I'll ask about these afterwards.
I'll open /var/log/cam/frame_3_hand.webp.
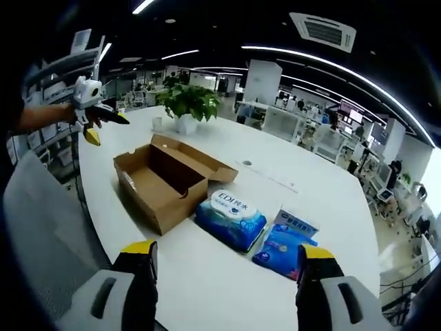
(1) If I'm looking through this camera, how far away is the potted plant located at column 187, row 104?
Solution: From the lens, the potted plant located at column 187, row 104 is about 678 mm away.
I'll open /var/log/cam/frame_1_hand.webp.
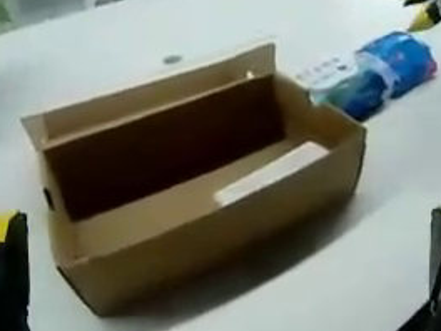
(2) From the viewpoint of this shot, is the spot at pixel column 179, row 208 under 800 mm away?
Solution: Yes
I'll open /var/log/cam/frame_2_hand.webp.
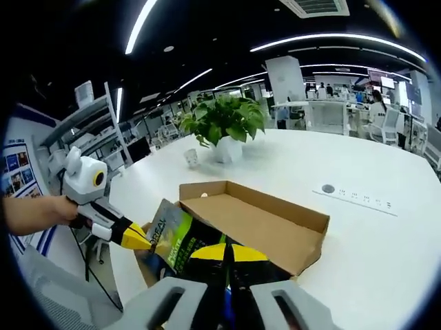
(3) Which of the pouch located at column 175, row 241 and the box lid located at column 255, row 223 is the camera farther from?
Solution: Of the pair the pouch located at column 175, row 241 and the box lid located at column 255, row 223, the one farther out is the box lid.
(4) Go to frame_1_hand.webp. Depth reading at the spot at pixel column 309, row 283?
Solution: The distance between the camera and the spot at pixel column 309, row 283 comes out to 307 mm.
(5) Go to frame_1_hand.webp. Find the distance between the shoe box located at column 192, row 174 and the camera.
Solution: The scene depth at the shoe box located at column 192, row 174 is 428 mm.
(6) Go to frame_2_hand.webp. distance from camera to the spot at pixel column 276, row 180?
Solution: The estimated depth of the spot at pixel column 276, row 180 from the camera is 455 mm.
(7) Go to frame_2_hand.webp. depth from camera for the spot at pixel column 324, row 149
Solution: The estimated depth of the spot at pixel column 324, row 149 from the camera is 566 mm.
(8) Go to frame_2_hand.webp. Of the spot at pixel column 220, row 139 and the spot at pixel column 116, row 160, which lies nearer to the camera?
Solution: Looking at the spot at pixel column 220, row 139 and the spot at pixel column 116, row 160, what sits nearer the lens is the spot at pixel column 220, row 139.
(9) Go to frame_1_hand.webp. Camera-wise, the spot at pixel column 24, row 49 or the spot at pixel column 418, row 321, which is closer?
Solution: Comparing the spot at pixel column 24, row 49 with the spot at pixel column 418, row 321, the nearer to the camera is the spot at pixel column 418, row 321.
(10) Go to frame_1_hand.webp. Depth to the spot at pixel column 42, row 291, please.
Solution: From the lens, the spot at pixel column 42, row 291 is about 313 mm away.
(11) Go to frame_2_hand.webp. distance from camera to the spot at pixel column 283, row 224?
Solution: Measured from the camera, the spot at pixel column 283, row 224 is 274 mm away.
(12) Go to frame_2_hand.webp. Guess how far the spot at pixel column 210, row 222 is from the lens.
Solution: Along the camera's viewing axis, the spot at pixel column 210, row 222 is 250 mm out.
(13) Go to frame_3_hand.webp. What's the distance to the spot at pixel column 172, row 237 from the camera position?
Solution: The camera is separated from the spot at pixel column 172, row 237 by 292 mm.
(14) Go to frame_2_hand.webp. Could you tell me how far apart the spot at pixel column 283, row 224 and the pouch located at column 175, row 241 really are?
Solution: Measured in 3D, the distance from the spot at pixel column 283, row 224 to the pouch located at column 175, row 241 is 212 mm.
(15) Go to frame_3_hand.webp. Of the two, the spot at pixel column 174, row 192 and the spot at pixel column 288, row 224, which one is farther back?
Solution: Of the spot at pixel column 174, row 192 and the spot at pixel column 288, row 224, the more distant from the viewpoint is the spot at pixel column 174, row 192.
